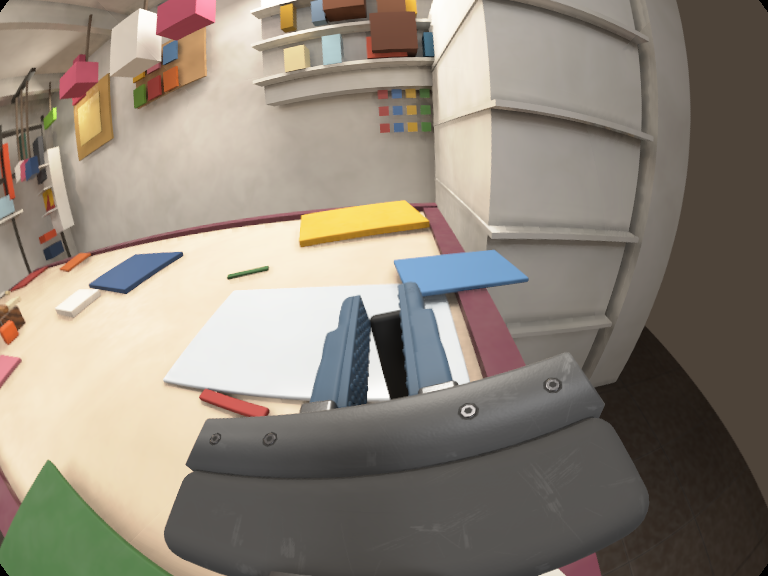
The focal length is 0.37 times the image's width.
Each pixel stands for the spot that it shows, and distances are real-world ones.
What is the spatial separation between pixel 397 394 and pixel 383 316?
1.96 inches

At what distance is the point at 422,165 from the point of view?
2063 millimetres

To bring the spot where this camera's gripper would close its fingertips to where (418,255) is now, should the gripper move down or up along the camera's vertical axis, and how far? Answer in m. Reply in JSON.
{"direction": "up", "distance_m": 0.094}

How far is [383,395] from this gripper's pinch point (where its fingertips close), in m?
0.222

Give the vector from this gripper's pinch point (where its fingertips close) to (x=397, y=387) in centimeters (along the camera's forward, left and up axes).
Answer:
(0.7, -0.8, -4.9)

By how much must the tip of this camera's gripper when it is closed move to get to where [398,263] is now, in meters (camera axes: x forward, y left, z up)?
(0.473, -0.032, 0.063)

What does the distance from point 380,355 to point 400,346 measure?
13 mm

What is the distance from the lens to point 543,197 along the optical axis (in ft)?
2.670

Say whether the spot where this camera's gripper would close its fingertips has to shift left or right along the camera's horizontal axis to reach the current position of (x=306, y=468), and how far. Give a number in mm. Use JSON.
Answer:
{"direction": "left", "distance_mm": 17}

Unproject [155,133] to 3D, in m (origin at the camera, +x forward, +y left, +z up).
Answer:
(1.841, 2.214, 1.497)

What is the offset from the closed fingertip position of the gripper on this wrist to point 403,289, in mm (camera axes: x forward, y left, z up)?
(-12, -10, 8)

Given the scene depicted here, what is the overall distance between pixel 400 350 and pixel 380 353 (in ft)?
0.037

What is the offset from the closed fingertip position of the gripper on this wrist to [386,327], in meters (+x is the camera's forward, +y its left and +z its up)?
(-0.002, -0.001, -0.012)

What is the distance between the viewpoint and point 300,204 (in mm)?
2239

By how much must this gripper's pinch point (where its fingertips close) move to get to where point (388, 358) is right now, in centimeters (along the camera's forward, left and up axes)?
(0.2, -0.3, -3.0)

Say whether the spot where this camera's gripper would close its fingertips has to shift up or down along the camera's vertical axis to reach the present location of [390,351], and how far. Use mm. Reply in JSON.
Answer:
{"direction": "down", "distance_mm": 26}

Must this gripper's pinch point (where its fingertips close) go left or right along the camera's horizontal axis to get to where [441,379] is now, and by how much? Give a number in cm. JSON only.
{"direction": "right", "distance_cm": 1.8}

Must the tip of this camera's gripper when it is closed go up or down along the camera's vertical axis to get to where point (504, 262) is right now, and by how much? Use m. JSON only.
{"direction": "up", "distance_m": 0.067}

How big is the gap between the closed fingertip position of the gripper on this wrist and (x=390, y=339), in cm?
1.9

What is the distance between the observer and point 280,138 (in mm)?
1963
